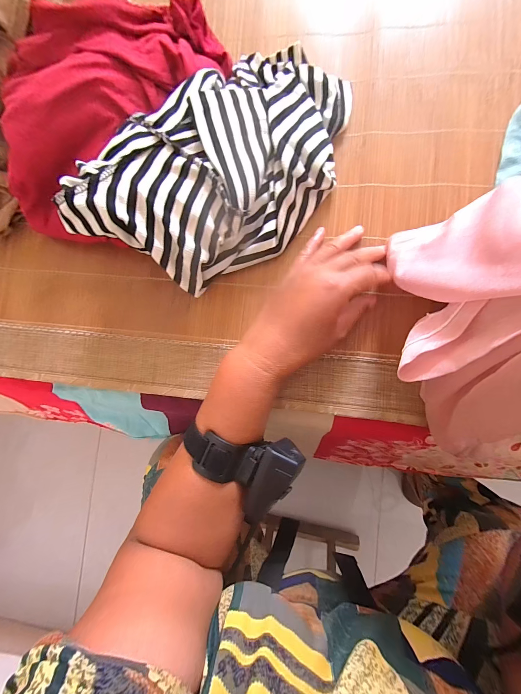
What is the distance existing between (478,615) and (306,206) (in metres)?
0.46

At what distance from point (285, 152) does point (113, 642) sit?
38.2 centimetres

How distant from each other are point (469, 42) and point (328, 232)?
0.24 meters

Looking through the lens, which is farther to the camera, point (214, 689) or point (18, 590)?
point (18, 590)

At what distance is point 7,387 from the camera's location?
392mm

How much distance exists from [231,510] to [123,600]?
3.62 inches

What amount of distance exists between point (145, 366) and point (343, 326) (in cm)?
21.1

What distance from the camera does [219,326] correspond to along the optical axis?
302 millimetres

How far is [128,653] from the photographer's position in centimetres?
15.8

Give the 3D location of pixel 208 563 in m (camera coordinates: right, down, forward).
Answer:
(-0.046, 0.192, 0.245)

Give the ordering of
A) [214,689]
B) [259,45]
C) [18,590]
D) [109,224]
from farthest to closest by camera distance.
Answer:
[18,590], [259,45], [109,224], [214,689]

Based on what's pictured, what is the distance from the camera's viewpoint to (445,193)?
0.28 m

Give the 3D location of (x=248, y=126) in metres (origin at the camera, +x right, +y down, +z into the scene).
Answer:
(-0.011, -0.203, 0.254)

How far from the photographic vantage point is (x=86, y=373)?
31.1cm

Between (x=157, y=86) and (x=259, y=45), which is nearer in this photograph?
(x=157, y=86)

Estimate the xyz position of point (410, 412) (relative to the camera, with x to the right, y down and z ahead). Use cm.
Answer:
(14.7, 6.4, 27.1)

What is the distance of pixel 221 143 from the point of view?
9.49 inches

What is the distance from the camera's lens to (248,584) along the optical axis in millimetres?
258

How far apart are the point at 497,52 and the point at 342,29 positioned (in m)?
0.16

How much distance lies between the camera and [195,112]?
24.0cm

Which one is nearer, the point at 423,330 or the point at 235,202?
the point at 423,330

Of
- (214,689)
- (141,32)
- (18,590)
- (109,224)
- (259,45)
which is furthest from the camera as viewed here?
(18,590)

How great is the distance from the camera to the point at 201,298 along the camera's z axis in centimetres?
30.4
